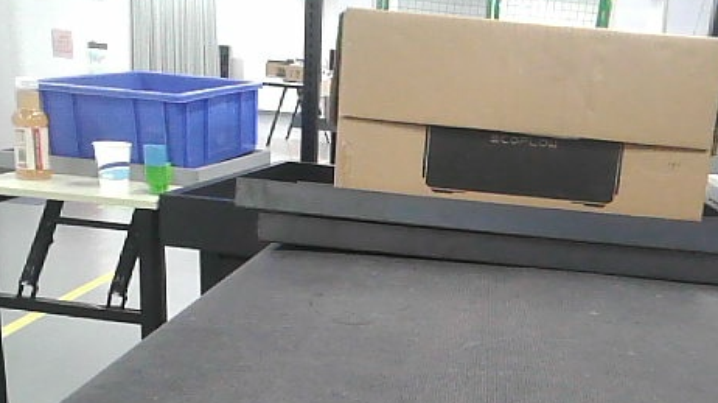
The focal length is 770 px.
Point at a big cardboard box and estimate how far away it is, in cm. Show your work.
Location: (527, 109)
Endpoints: (336, 99), (715, 130)
Size in pixels = sqrt((715 - 336)^2 + (130 - 99)^2) = 380 px
Physical size: about 46.9 cm
Depth = focal length * physical size / size in pixels = 770 * 46.9 / 380 = 95.0 cm
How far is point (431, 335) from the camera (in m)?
0.710
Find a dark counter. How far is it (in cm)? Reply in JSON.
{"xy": [428, 367], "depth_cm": 63.5}
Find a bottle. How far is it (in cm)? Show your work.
Location: (31, 133)
Endpoints: (29, 78), (33, 177)
Size in pixels = sqrt((33 - 29)^2 + (177 - 78)^2) = 99 px
Physical size: about 18.1 cm
Depth = focal length * physical size / size in pixels = 770 * 18.1 / 99 = 140.8 cm
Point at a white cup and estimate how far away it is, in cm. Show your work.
Location: (112, 161)
Endpoints: (112, 140), (112, 190)
Size in pixels = 190 - 140 = 50 px
Physical size: about 9.1 cm
Depth = focal length * physical size / size in pixels = 770 * 9.1 / 50 = 140.1 cm
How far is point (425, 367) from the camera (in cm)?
63.4
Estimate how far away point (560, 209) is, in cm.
94.0
